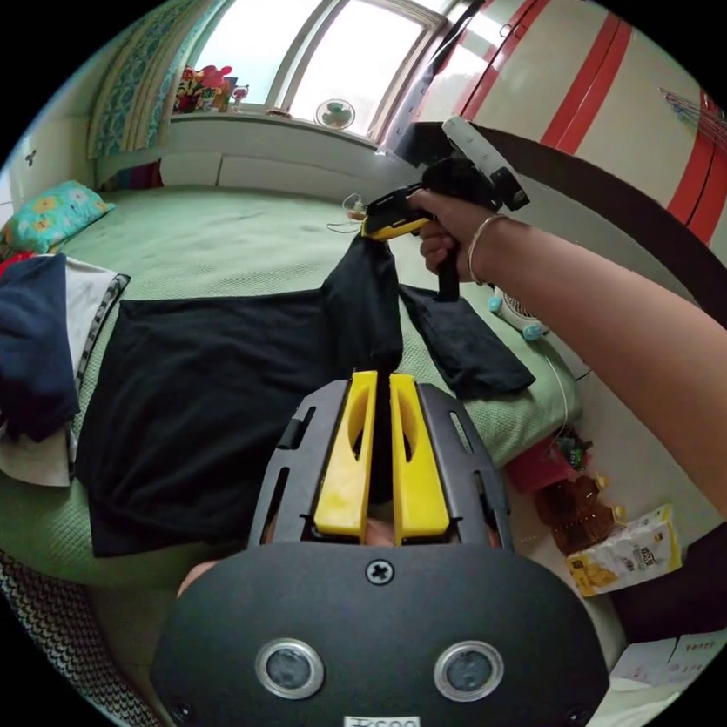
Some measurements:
Of the spot at pixel (239, 435) and the spot at pixel (297, 205), the more distant from the viewpoint is the spot at pixel (297, 205).
The depth of the spot at pixel (246, 317) is 43 cm.
The spot at pixel (510, 368) and the spot at pixel (239, 435) are 63 cm apart.
From the viewpoint of this photo, the spot at pixel (346, 170) is 134 cm away.
The camera sees the spot at pixel (510, 368) at a depth of 58 cm.
Comparing the spot at pixel (513, 413) with the spot at pixel (526, 329), the nearer to the camera is the spot at pixel (513, 413).
Taking depth into account, the spot at pixel (297, 205) and the spot at pixel (246, 317) are 105 cm apart.
